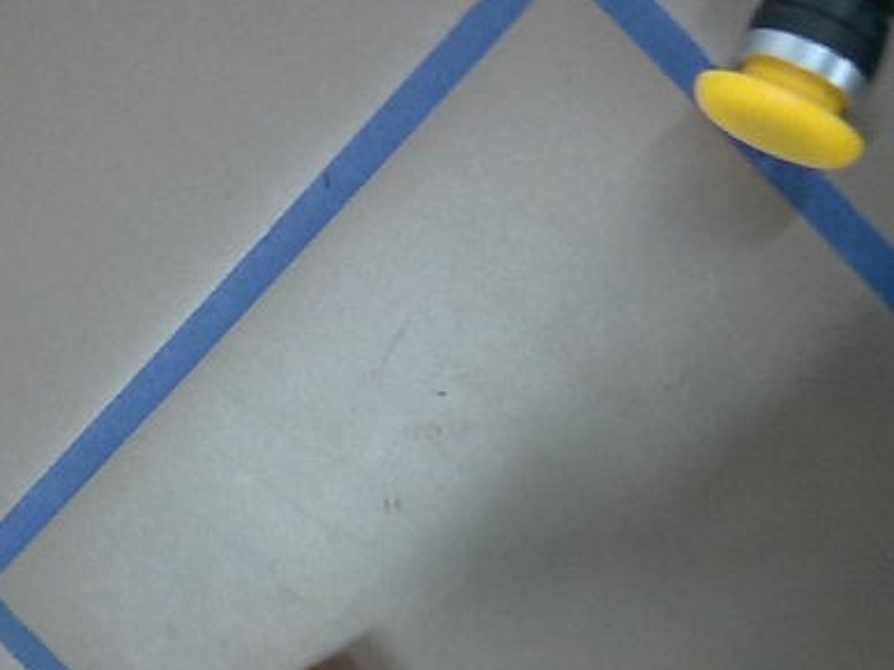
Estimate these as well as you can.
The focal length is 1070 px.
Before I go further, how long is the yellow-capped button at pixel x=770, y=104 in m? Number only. 0.037
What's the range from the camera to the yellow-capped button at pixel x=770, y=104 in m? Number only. 0.220
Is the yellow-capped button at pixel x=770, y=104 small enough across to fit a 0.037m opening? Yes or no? Yes.
